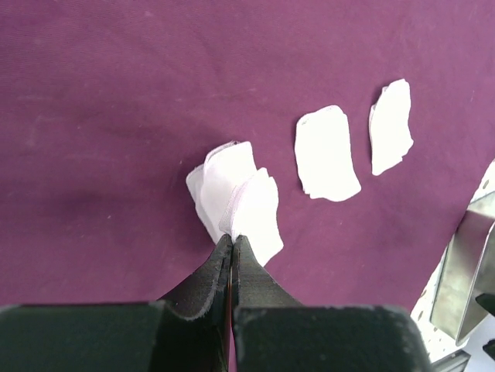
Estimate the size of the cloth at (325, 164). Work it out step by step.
Actual size ≈ 7.3 cm
Edges: (316, 112), (333, 201)
Size in pixels = √((333 - 316)² + (201 - 112)²) = 91 px
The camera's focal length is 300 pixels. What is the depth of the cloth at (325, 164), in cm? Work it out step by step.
Distance = focal length × actual size / size in pixels = 300 × 7.3 / 91 = 24.1 cm
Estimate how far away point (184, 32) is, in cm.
15.8
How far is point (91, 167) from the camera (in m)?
0.15
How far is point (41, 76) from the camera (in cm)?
13.2
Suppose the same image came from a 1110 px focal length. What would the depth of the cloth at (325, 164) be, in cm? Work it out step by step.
Distance = focal length × actual size / size in pixels = 1110 × 7.3 / 91 = 89.0 cm
